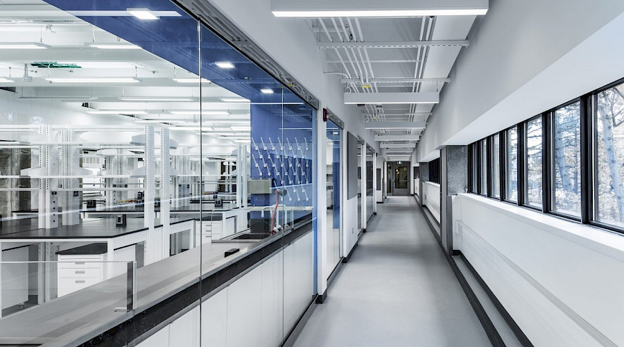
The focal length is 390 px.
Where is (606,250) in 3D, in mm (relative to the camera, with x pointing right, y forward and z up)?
(1512, 2018, -397)

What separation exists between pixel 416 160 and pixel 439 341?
16303 mm

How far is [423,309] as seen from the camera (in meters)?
4.94

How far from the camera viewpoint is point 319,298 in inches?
205

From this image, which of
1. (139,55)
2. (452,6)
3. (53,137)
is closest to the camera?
(53,137)

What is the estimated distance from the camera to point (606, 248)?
2.02 meters

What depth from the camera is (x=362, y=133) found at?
1083cm

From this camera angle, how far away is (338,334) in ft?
13.6

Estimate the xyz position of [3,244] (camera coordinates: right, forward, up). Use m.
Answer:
(-0.77, 0.98, -0.18)

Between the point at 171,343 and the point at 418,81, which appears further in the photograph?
the point at 418,81

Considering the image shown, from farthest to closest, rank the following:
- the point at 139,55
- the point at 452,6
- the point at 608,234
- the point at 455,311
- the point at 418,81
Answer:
the point at 418,81 > the point at 455,311 > the point at 452,6 > the point at 608,234 > the point at 139,55

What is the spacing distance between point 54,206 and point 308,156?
3.71 meters

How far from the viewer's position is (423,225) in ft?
42.8

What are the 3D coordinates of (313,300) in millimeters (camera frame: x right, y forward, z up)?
(22, 5059, -1639)

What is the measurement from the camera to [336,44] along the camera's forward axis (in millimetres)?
4578

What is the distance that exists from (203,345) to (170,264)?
22.9 inches

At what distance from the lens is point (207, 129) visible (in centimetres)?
215

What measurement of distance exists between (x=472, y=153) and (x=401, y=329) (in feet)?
15.6

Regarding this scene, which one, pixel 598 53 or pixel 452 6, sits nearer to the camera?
pixel 598 53

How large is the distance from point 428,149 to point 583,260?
8.76 metres

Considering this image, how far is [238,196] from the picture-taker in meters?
2.71

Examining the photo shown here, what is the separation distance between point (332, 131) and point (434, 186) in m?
7.23

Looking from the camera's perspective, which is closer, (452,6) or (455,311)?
(452,6)
